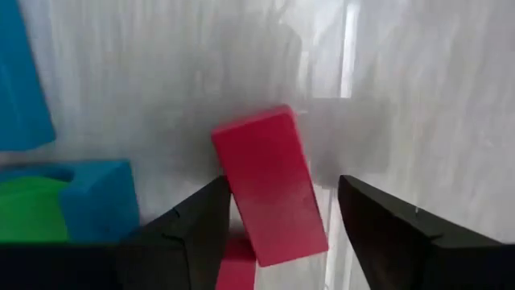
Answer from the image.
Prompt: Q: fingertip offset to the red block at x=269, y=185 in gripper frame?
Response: left: 0.006 metres, up: 0.008 metres and back: 0.011 metres

